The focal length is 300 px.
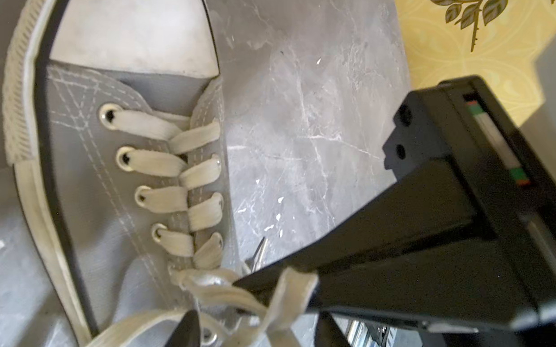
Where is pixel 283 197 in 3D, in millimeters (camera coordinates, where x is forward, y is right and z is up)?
(248, 3, -18)

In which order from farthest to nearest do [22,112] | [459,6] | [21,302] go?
[459,6] > [21,302] > [22,112]

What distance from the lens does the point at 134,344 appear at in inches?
4.94

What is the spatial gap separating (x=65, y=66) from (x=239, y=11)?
5.38 inches

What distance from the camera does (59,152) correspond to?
0.328 feet

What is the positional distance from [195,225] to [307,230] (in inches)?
6.69

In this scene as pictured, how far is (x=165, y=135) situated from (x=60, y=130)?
3.5 centimetres

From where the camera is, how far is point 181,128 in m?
0.121

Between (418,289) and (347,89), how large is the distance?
0.270 m

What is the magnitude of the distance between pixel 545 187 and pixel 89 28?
0.152m

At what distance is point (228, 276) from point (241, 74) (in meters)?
0.135

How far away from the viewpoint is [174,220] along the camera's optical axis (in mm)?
119

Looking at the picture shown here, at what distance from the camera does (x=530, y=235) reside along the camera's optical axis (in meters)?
0.089

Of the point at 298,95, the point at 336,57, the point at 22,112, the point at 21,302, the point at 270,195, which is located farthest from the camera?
the point at 336,57

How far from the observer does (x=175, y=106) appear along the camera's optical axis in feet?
0.394

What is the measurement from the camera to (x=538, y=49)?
470mm

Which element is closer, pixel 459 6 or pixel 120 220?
pixel 120 220

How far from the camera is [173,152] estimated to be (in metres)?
0.119

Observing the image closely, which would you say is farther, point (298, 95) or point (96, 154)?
point (298, 95)

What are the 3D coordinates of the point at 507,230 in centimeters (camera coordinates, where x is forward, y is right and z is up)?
(8.9, 6.3, -1.4)

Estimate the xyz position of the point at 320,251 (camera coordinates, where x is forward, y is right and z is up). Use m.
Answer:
(0.098, 0.013, -0.023)

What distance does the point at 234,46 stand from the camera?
0.655 feet

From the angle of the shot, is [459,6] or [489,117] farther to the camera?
[459,6]
